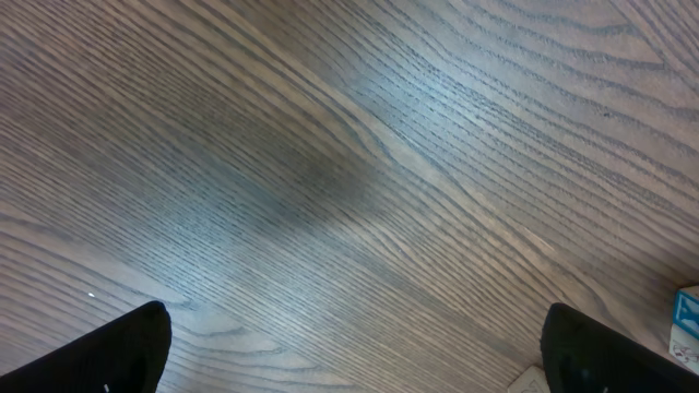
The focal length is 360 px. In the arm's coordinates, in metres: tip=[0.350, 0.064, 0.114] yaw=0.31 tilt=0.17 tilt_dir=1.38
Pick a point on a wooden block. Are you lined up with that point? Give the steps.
Wooden block: at (683, 343)
Spot straight below the gripper: (333, 191)
Gap right in the picture ≈ 0.255 m
Gap up in the picture ≈ -0.115 m
Picture right, in the arm's axes = (cos(yaw), sin(yaw)) = (cos(0.31), sin(0.31)) = (0.952, 0.305)
Picture up, in the arm's axes = (-sin(yaw), cos(yaw)) = (-0.305, 0.952)
Move = gap right × picture right + gap up × picture up = 0.255 × (0.952, 0.305) + (-0.115) × (-0.305, 0.952) = (0.278, -0.032) m
Goal = tip + move = (0.350, 0.064) + (0.278, -0.032) = (0.628, 0.032) m
Length of the move = √(0.278² + (-0.032)²) = 0.280 m
Lined up (within 0.02 m)? 0.280 ≥ 0.02, so no
